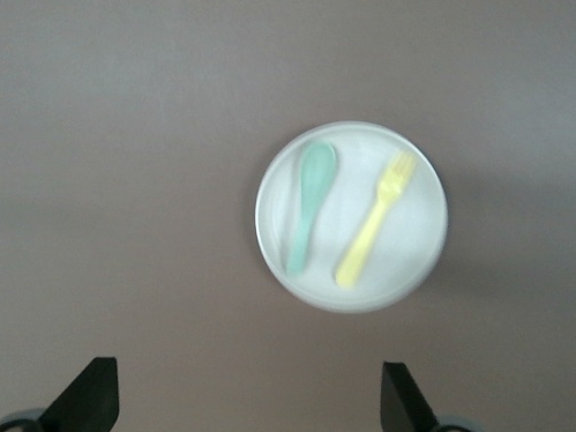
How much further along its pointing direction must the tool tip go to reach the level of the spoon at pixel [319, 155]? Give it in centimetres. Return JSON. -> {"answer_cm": 31.6}
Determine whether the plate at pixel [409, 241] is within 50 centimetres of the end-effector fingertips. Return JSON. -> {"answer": true}
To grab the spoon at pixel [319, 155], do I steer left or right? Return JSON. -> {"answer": "right"}
